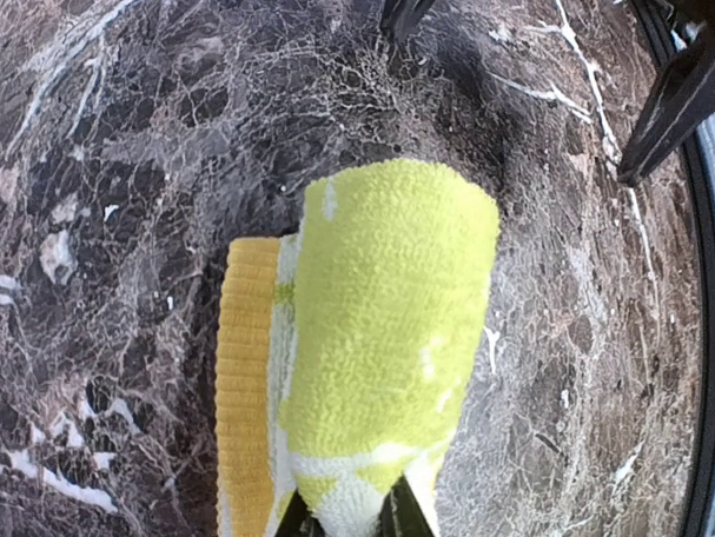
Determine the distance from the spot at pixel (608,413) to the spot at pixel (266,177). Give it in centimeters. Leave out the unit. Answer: 17.6
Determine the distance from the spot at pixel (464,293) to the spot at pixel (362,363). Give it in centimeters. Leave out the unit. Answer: 2.6
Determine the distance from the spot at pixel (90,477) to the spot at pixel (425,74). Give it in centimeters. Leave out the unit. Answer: 19.2
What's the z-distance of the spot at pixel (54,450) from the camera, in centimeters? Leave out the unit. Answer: 8.9
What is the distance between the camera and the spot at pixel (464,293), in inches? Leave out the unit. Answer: 3.3
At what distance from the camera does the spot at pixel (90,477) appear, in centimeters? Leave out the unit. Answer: 9.1
